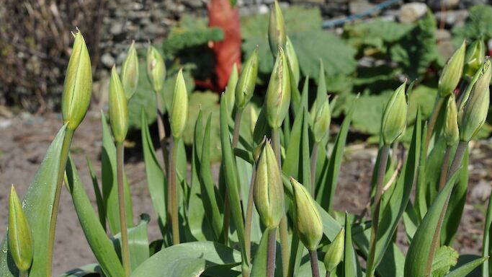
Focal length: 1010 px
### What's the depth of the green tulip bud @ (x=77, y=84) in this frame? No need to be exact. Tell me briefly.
About 60 cm from the camera.

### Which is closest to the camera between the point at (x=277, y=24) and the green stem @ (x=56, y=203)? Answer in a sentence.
It's the green stem @ (x=56, y=203).

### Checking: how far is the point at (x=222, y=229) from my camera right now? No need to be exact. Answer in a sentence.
It's 73 cm away.

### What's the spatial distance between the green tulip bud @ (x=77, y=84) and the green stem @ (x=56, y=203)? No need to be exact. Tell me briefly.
Best guess: 8 cm.

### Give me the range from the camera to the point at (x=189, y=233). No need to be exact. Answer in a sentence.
The camera is 77 cm from the point at (x=189, y=233).

